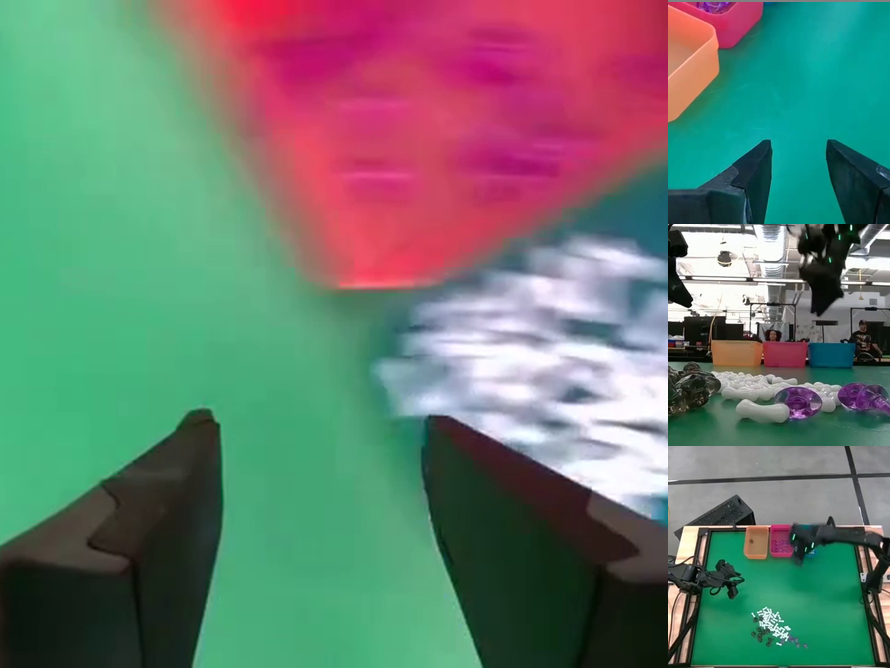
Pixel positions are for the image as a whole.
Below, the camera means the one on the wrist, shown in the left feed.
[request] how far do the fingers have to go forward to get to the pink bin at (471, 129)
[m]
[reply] 0.169 m
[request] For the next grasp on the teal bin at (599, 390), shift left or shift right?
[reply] right
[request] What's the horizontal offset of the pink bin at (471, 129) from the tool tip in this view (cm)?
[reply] right by 7.5 cm
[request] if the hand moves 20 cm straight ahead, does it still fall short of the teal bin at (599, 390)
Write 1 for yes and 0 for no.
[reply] 0
